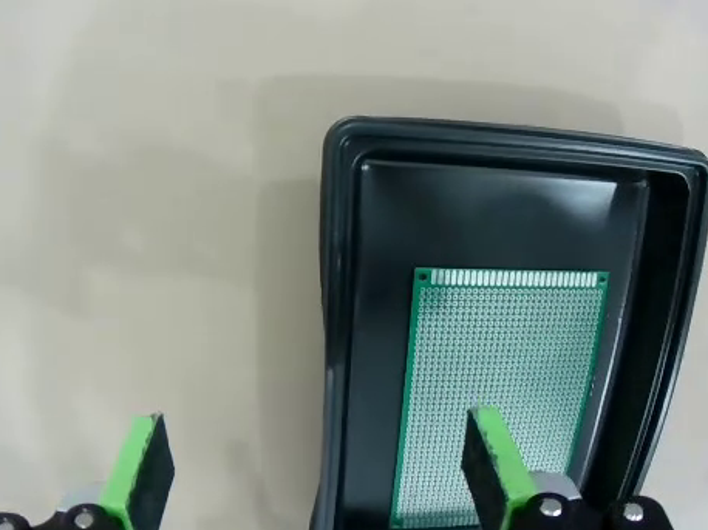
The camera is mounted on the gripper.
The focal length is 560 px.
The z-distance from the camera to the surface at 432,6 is 0.181 meters.
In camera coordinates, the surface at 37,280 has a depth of 0.191 meters.
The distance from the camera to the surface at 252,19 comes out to 0.176 meters.
